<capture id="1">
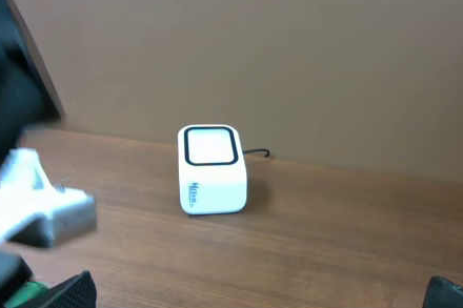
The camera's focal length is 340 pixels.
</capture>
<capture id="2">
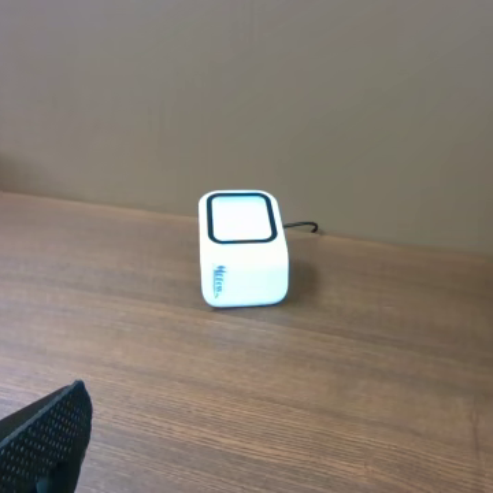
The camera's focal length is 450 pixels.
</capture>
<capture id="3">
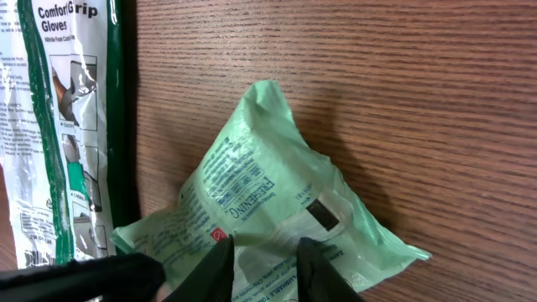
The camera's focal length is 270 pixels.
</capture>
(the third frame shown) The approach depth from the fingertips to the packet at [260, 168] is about 0.7 centimetres.
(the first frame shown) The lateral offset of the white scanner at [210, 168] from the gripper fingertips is 6.6 centimetres to the left.
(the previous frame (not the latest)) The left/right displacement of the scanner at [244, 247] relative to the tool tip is 6.4 centimetres to the left.
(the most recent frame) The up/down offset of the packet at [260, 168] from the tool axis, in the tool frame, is 2.9 centimetres up.
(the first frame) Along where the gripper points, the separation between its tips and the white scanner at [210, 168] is 33.5 centimetres.
